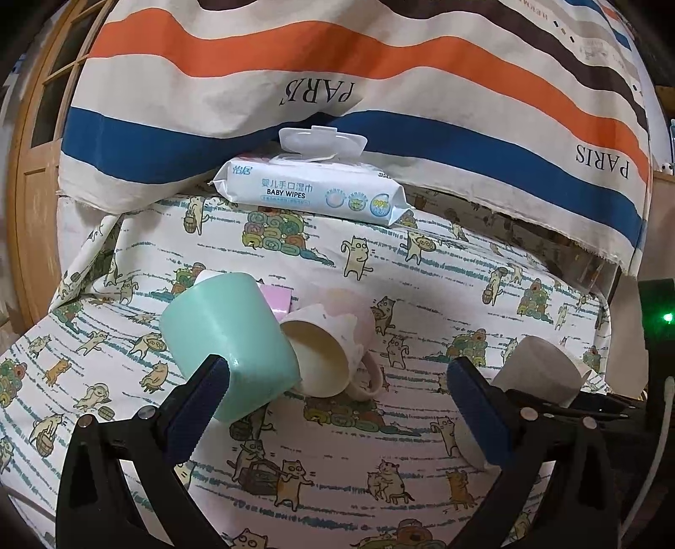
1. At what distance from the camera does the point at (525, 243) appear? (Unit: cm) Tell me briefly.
Around 44.7 centimeters.
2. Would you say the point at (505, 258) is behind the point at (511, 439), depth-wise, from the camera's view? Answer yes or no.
yes
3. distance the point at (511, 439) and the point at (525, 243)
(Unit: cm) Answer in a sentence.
My estimate is 54.8 centimeters.
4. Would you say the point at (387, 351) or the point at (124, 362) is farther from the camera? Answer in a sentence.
The point at (387, 351) is further.
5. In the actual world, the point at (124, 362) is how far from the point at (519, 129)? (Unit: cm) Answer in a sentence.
I get 57.6 centimeters.
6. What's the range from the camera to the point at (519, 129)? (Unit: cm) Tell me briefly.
25.9 centimeters from the camera.
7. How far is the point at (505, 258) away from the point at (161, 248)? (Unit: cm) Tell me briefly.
About 49.7 centimeters apart.
